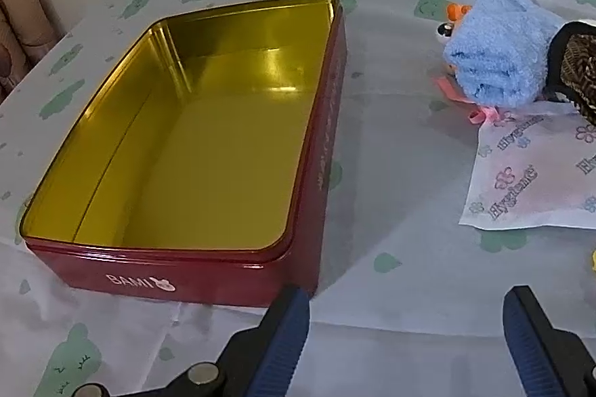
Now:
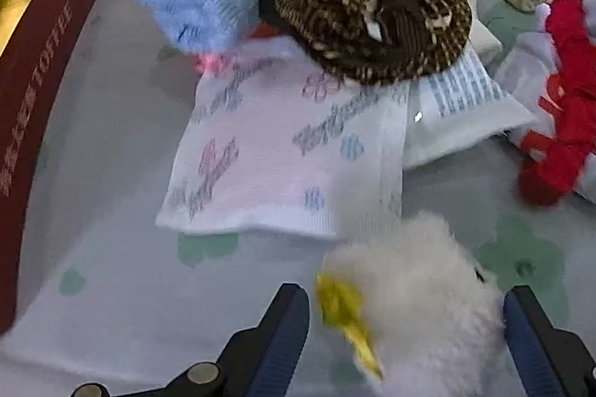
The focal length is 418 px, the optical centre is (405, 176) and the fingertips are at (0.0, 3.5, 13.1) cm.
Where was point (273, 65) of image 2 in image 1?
[544, 120]
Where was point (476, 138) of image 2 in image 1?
out of view
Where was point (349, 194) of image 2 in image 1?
out of view
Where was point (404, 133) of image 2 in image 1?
out of view
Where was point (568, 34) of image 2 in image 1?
out of view
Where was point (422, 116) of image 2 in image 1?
out of view
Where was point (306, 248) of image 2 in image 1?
[579, 238]
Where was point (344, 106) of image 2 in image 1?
out of view
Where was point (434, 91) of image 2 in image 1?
out of view
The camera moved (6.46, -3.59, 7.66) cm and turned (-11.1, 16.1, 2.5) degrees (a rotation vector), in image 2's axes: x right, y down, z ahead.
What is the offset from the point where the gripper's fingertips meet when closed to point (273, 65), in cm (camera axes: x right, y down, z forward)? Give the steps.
Match in image 1: (544, 120)
Lens distortion: too large to triangulate
Depth by eye ~ 15.4 cm
Right of the camera ~ -5.2 cm
Down from the camera ~ -4.4 cm
Offset = (right, down, depth) - fingertips = (-5.2, -4.4, 15.4) - (0.0, 3.5, 13.1) = (-5.2, -7.9, 2.3) cm
Between the fingers? no
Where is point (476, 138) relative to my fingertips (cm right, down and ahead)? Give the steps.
Match in image 1: out of view, so can't triangulate
Depth by eye ~ 14.7 cm
Right of the camera = (x - centre x) * depth / focal length = (476 - 405) * 14.7 / 418 = 2.5 cm
Down from the camera = (y - centre y) * depth / focal length = (138 - 176) * 14.7 / 418 = -1.3 cm
Offset = (right, down, depth) - fingertips = (2.5, -1.3, 14.7) - (0.0, 3.5, 13.1) = (2.5, -4.8, 1.6) cm
Between the fingers? no
